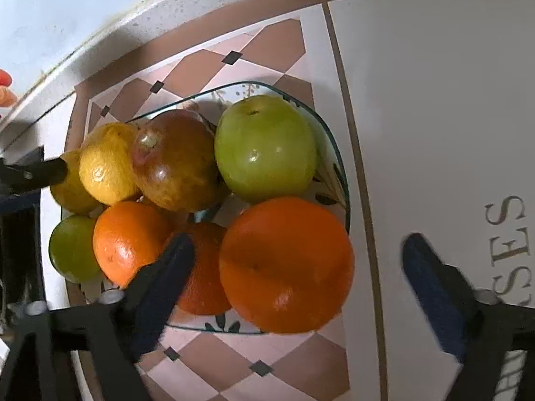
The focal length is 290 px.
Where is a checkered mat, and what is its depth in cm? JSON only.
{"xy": [223, 370], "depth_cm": 17.1}
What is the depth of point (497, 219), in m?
0.143
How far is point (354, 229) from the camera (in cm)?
17.0
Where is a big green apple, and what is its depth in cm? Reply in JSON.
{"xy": [265, 145], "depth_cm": 13.0}
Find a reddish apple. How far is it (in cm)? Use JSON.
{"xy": [173, 160], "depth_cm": 14.6}
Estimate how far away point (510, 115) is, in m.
0.152
